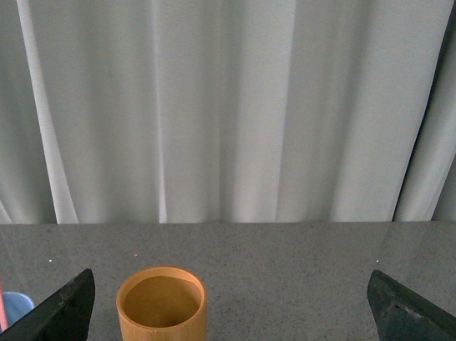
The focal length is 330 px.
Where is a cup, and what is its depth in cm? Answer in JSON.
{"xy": [162, 299], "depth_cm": 34.3}
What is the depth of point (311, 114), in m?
0.541
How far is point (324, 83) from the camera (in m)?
0.522
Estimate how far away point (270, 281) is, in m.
0.497
